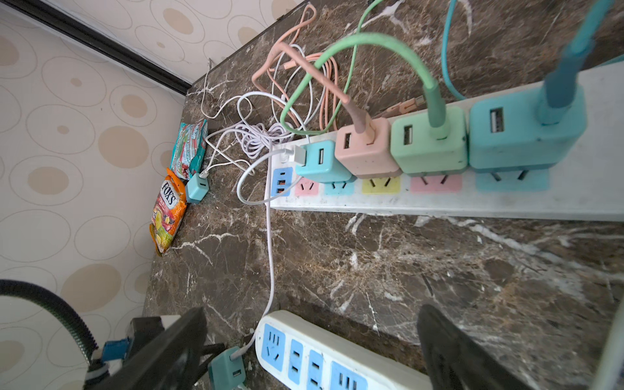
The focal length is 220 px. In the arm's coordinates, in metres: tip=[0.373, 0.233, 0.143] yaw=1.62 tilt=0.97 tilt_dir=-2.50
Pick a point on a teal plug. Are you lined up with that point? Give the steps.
Teal plug: at (226, 371)
Going straight down, the gripper lands at: (403, 289)
Error right in the picture ≈ -0.218 m
Error up in the picture ≈ -0.100 m
Picture right, in the arm's axes = (cos(yaw), sin(yaw)) = (cos(1.62), sin(1.62)) = (-0.049, 0.999)
Picture up, in the arm's axes = (-sin(yaw), cos(yaw)) = (-0.999, -0.049)
Move = error right × picture right + error up × picture up = -0.218 × (-0.049, 0.999) + (-0.100) × (-0.999, -0.049) = (0.111, -0.213) m
Goal = tip + move = (0.373, 0.233) + (0.111, -0.213) = (0.484, 0.020) m
Distance to move = √(0.111² + (-0.213)²) = 0.240 m
Lined up (within 0.02 m)? 0.240 ≥ 0.02, so no
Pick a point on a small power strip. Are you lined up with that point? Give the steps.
Small power strip: at (313, 360)
Going straight down, the gripper lands at: (403, 289)
Error right in the picture ≈ -0.079 m
Error up in the picture ≈ -0.059 m
Picture right, in the arm's axes = (cos(yaw), sin(yaw)) = (cos(1.62), sin(1.62)) = (-0.049, 0.999)
Picture up, in the arm's axes = (-sin(yaw), cos(yaw)) = (-0.999, -0.049)
Move = error right × picture right + error up × picture up = -0.079 × (-0.049, 0.999) + (-0.059) × (-0.999, -0.049) = (0.063, -0.076) m
Goal = tip + move = (0.373, 0.233) + (0.063, -0.076) = (0.436, 0.157) m
Distance to move = √(0.063² + (-0.076)²) = 0.099 m
Lined up (within 0.02 m)? 0.099 ≥ 0.02, so no
